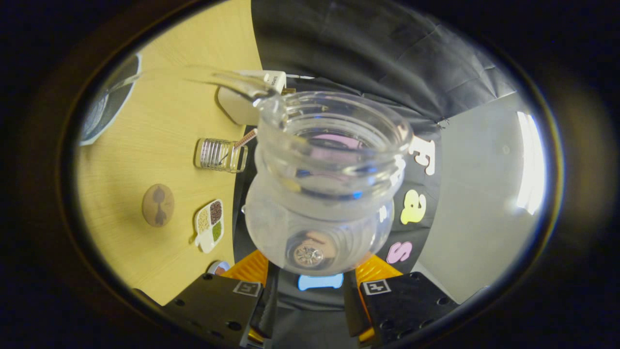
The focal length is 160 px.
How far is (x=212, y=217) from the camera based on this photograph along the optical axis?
0.361 m

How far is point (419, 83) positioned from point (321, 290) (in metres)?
1.663

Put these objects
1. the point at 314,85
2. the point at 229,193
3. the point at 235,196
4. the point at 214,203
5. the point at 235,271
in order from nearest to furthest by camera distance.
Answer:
the point at 235,271
the point at 214,203
the point at 229,193
the point at 235,196
the point at 314,85

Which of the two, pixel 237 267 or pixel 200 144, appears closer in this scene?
pixel 237 267

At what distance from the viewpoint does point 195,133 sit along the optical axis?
0.270 metres

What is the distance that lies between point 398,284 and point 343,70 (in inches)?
43.00

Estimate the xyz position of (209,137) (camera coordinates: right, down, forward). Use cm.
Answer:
(-27.0, -12.7, 33.6)

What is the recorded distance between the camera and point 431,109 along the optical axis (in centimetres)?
92.1

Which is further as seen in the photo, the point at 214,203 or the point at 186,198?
the point at 214,203

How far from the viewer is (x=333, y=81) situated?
2.780 ft

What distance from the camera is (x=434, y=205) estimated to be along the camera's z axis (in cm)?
92.0

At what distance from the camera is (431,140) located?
1.001 meters

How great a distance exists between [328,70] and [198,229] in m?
1.083

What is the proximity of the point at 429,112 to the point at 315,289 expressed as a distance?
1.704 meters

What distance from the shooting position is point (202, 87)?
228 mm

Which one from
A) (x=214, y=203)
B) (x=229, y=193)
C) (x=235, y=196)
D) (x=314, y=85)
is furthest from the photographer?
(x=314, y=85)

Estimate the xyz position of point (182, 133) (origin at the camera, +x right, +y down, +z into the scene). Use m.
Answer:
(-0.262, -0.108, 0.223)

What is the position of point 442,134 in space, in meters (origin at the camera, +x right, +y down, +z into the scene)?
(1.212, -0.493, 1.070)

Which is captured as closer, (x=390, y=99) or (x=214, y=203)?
(x=214, y=203)

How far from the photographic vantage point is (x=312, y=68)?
2.428 ft

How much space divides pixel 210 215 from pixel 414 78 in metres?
1.372

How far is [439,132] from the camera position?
1062 millimetres

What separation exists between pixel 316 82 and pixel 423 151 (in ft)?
3.011
